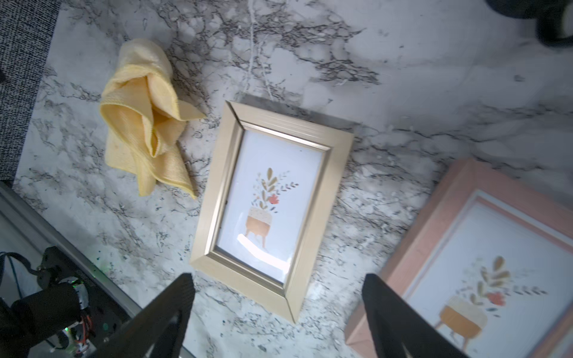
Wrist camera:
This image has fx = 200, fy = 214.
[request] Find the cloth. Give the pixel, then the depth in m. If something is missing from the image, reply 'N/A'.
[reply] (142, 124), 0.24 m
[request] Would you say the spot at pixel (134, 93) lies more than 0.12 m from where the camera is? (Y/N)
[reply] Y
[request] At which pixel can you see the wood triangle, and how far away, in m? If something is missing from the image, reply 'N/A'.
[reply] N/A
